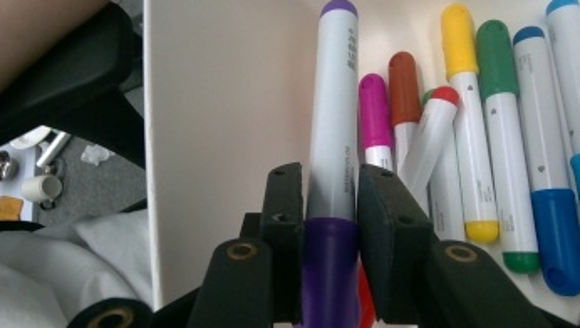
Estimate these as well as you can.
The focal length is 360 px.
**If I'm looking through this camera, how far away is the spot at (441,317) in millimetres? Format: JSON**
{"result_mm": 64}

**What depth would a depth sensor at the camera report for the spot at (548,158) in millimetres? Format: JSON**
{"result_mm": 168}

**Which has the larger distance to the camera, the spot at (166,181) or the spot at (31,281)? Format: JSON**
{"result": "spot at (31,281)"}

**how far away is the spot at (555,273) from the camera in this shot
[millimetres] Format: JSON**
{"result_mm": 158}

